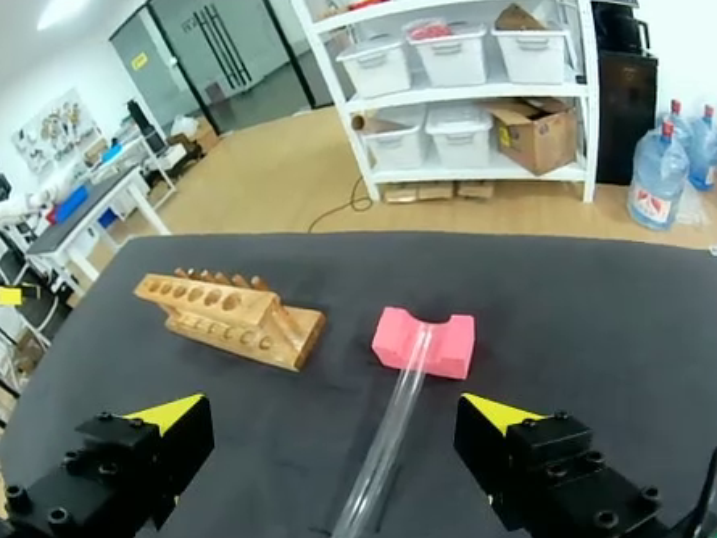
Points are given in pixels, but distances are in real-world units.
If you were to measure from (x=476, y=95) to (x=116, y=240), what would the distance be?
3371mm

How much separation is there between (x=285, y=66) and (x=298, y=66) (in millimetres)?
167

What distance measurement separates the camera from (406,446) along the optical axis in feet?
0.816

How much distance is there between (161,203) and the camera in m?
2.996

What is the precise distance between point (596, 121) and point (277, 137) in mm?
2763

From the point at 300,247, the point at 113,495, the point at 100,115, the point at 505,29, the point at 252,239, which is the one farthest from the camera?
the point at 100,115

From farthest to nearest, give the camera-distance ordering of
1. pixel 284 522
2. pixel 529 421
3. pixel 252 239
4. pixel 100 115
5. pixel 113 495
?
pixel 100 115 → pixel 252 239 → pixel 284 522 → pixel 529 421 → pixel 113 495

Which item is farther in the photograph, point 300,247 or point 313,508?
point 300,247

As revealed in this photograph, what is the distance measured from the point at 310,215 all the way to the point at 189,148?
2.378 metres

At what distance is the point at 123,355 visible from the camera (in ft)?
1.403

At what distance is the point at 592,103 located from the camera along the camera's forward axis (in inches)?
39.85

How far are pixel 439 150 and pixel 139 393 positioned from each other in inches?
58.28

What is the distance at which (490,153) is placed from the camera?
151.9cm

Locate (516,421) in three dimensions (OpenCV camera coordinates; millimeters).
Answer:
(43, 41, 79)

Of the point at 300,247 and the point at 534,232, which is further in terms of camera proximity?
the point at 534,232

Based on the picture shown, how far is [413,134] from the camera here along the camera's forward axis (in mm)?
1468

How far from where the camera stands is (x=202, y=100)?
11.730 feet

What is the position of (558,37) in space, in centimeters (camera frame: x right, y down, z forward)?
(72.8, -84.0, 85.9)

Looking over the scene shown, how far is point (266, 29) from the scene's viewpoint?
9.034ft

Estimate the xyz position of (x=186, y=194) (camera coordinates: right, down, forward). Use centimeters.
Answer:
(-163.9, -73.1, 291.4)

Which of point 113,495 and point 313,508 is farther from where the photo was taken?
point 313,508

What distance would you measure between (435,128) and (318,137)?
1.561 m

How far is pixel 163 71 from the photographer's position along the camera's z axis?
337.4cm
